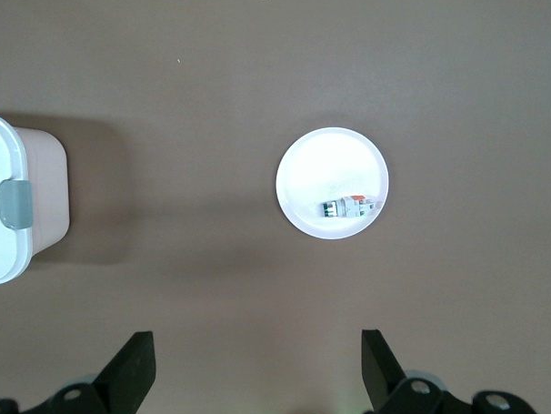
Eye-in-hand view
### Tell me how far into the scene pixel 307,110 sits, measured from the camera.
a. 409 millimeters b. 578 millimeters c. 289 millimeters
b

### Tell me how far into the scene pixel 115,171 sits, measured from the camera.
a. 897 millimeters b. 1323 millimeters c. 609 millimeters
c

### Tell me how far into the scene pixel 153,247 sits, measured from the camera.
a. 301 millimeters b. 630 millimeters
b

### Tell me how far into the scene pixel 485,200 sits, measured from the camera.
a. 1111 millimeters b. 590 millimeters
b

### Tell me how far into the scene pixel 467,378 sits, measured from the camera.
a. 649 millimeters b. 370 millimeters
a

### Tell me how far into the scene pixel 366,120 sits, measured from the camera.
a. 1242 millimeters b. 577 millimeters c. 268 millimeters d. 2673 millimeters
b

